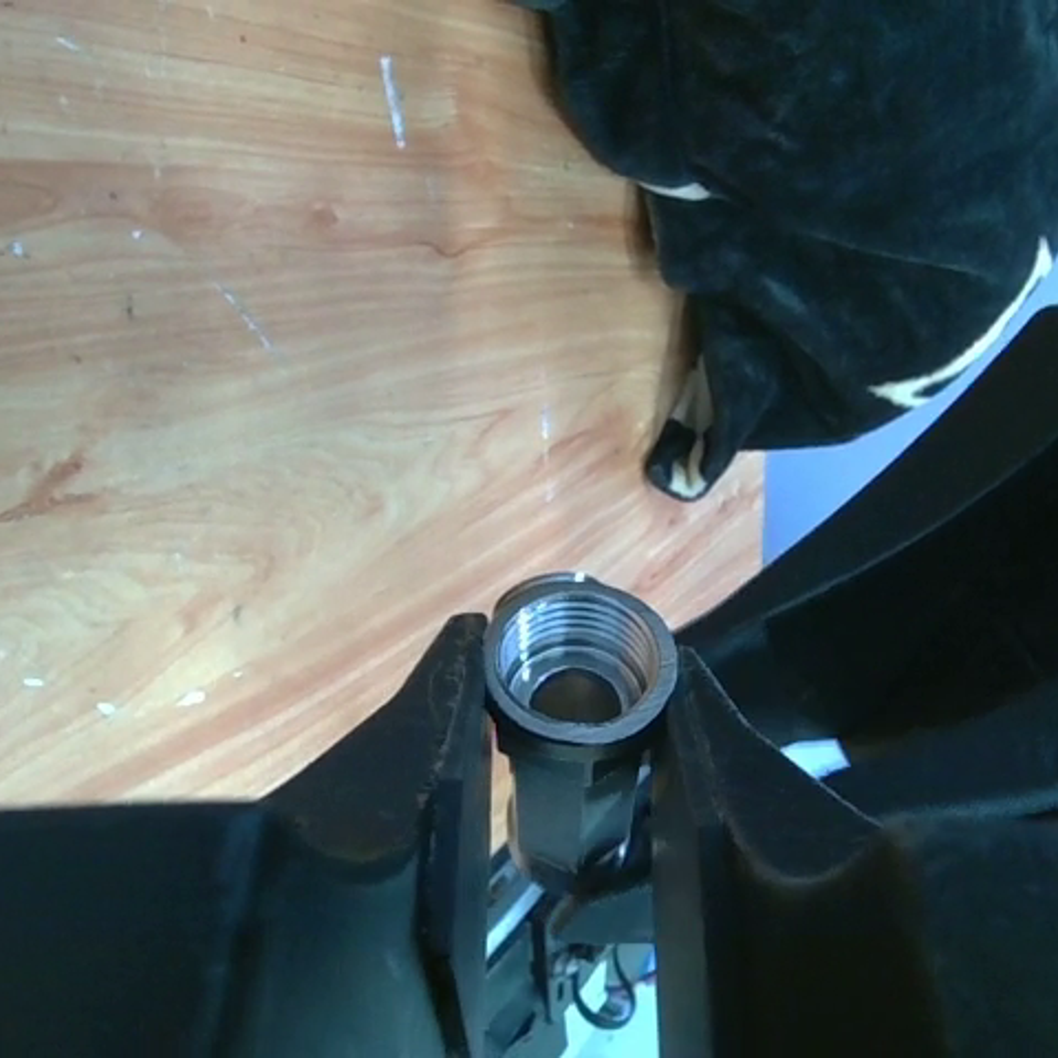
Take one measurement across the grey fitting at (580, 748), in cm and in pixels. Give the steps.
Actual size ≈ 4.6 cm
Endpoints: (580, 576), (580, 876)
Size in pixels = 876 - 576 = 300 px
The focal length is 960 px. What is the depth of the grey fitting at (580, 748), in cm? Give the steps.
Distance = focal length · actual size / size in pixels = 960 · 4.6 / 300 = 14.7 cm
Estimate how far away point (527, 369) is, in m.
0.382
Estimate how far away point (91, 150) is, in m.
0.210
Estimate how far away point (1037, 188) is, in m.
0.406
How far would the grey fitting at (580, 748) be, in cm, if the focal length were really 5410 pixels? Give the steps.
Distance = focal length · actual size / size in pixels = 5410 · 4.6 / 300 = 83.0 cm
